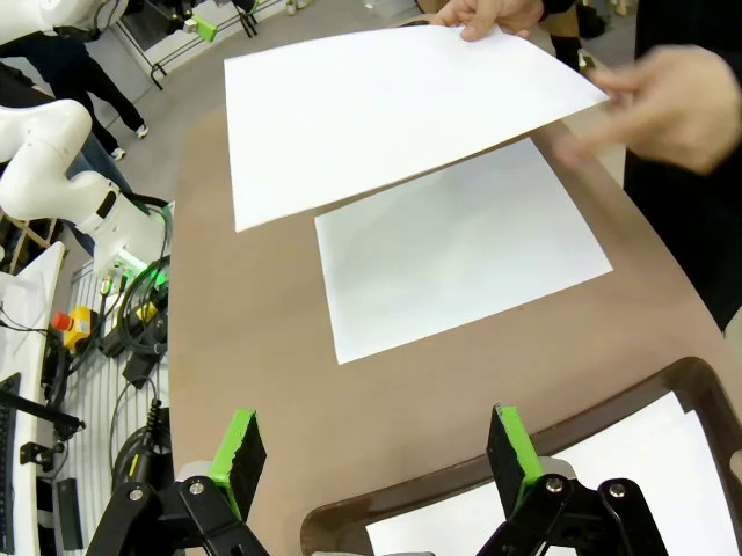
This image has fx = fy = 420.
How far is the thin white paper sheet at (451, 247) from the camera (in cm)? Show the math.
Real size ≈ 29.8 cm
Endpoints: (326, 293), (573, 203)
Size in the image = sqrt((573 - 326)^2 + (293 - 203)^2) = 263 px
Depth = focal length * real size / size in the image = 420 * 29.8 / 263 = 47.6 cm
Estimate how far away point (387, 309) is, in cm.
43.7
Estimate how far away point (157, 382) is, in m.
0.668
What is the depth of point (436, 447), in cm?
35.3
